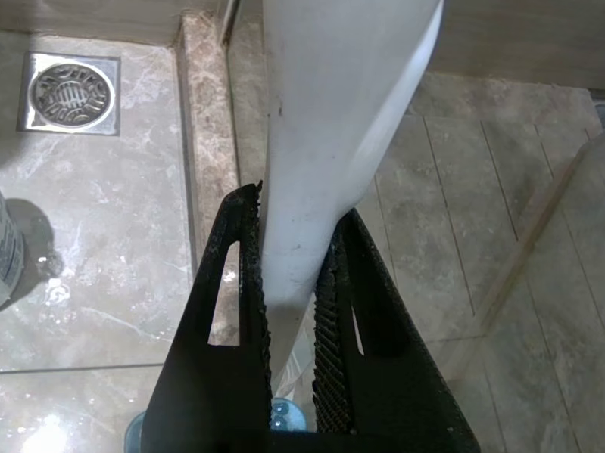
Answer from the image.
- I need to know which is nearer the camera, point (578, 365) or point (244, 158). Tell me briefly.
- Point (244, 158) is the nearer one.
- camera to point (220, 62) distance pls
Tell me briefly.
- It's 52.1cm away.
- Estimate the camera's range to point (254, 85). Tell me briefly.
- Depth: 51.6cm.
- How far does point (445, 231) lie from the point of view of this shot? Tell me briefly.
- The camera is 56.6cm from point (445, 231).
